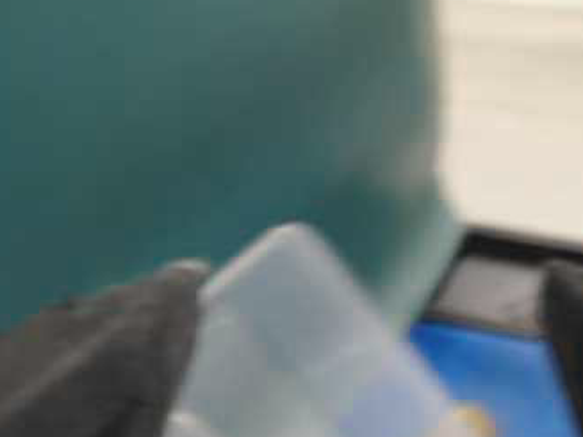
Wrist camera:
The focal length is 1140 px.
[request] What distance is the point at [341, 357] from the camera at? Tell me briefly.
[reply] Estimated at 23.1 in.
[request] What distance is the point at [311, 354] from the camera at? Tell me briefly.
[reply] Estimated at 22.9 in.
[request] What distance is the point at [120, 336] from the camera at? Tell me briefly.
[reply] Estimated at 5.3 in.
